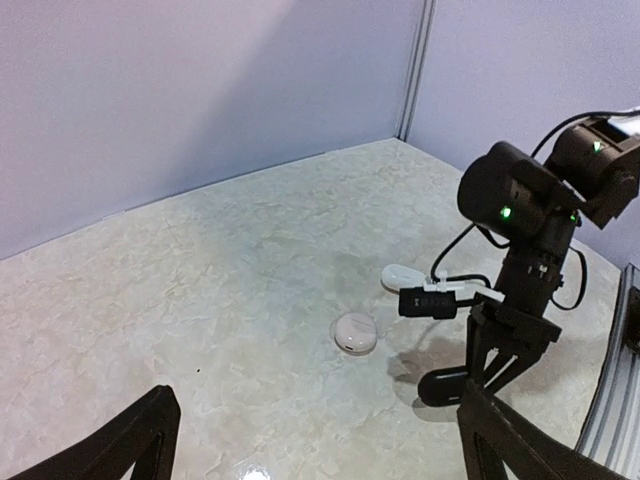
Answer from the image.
which nearer point <495, 98> or point <590, 373> ... point <590, 373>
farther from camera (point <273, 447> vs point <469, 35>) ... point <469, 35>
nearer item, point <39, 390> vs point <380, 280> ... point <39, 390>
distance from point <469, 35> to point <590, 373> (metres) ... 0.791
Distance (point <39, 390>, point <380, 280>) (metres) ... 0.454
